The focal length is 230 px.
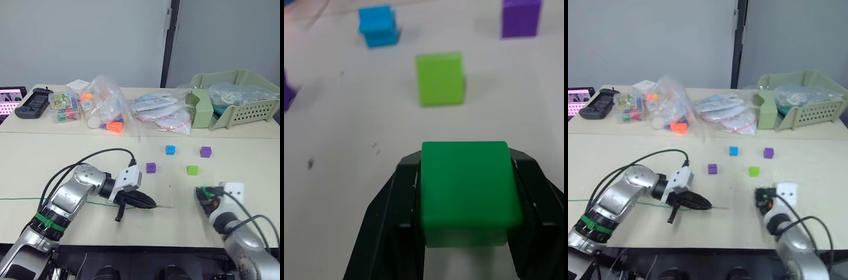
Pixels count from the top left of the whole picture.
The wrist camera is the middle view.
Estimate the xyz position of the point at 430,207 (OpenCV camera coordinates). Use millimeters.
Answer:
(2, 19, 65)

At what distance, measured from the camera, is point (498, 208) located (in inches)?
2.47

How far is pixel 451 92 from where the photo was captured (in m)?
0.146

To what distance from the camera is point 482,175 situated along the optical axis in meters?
0.069

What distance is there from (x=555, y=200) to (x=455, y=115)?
0.090m

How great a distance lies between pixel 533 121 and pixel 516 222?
82mm

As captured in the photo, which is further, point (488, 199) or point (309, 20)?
point (309, 20)

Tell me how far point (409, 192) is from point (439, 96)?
0.097m

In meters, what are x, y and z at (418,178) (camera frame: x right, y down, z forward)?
(-0.002, 0.012, 0.070)

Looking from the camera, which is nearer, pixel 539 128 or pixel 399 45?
pixel 539 128

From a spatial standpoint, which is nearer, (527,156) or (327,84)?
(527,156)

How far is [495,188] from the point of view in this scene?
0.066 metres

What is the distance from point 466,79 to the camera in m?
0.162

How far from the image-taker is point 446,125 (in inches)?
5.42

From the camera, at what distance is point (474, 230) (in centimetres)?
6.4

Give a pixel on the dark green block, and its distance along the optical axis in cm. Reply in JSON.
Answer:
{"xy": [467, 185], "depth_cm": 6.8}

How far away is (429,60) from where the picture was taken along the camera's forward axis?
0.140 meters
